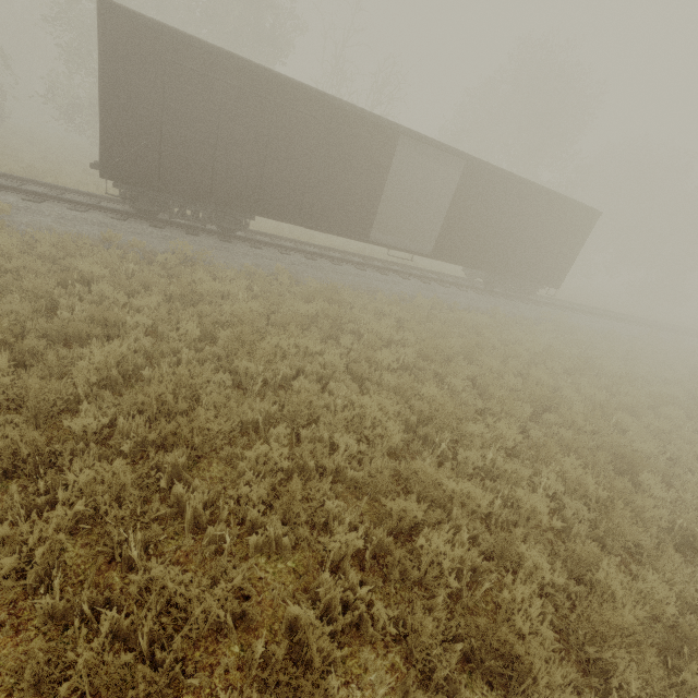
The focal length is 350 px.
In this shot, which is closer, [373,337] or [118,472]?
[118,472]

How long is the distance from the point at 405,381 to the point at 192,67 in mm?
9229

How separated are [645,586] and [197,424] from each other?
539 cm

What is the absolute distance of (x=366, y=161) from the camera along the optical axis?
11.1m

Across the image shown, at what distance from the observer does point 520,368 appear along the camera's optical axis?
9750 mm

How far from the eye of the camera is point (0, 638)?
250cm

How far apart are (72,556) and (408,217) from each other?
16146mm

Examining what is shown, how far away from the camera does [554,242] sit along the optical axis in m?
15.5

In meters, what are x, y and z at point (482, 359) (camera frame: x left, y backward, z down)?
(-3.62, -9.45, 0.28)

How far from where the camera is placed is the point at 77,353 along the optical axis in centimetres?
514

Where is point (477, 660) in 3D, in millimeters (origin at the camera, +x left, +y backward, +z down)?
(-1150, -3131, 2793)

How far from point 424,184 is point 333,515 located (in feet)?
50.0

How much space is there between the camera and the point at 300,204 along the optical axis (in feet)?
36.3

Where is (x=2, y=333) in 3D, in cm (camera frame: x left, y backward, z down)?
(457, -461, -21)

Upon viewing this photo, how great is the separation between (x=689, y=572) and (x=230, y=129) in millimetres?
12978

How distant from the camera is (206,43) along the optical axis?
848 cm

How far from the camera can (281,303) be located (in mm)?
8766

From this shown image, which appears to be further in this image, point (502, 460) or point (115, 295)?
point (115, 295)

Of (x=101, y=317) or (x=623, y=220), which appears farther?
(x=623, y=220)

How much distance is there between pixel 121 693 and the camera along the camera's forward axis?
2.44m

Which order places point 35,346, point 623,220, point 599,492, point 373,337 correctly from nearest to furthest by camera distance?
1. point 35,346
2. point 599,492
3. point 373,337
4. point 623,220

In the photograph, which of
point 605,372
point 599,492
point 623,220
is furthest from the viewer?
point 623,220
